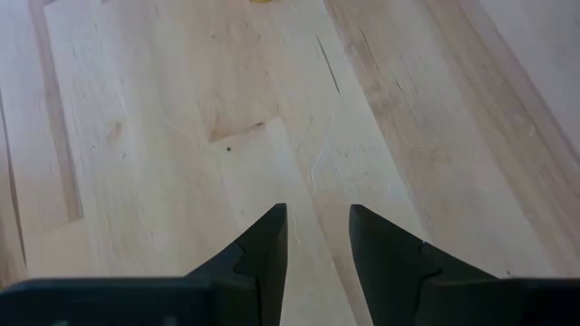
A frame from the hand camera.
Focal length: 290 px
Q1. What distance separates the spot at [105, 111] from the camera, in inches?
A1. 7.2 inches.

Q2. dist the spot at [125, 92] to the spot at [541, 17], in inches?
A2. 9.2 inches.

Q3. Camera distance of the spot at [125, 92], in inches?
A3. 7.1 inches.

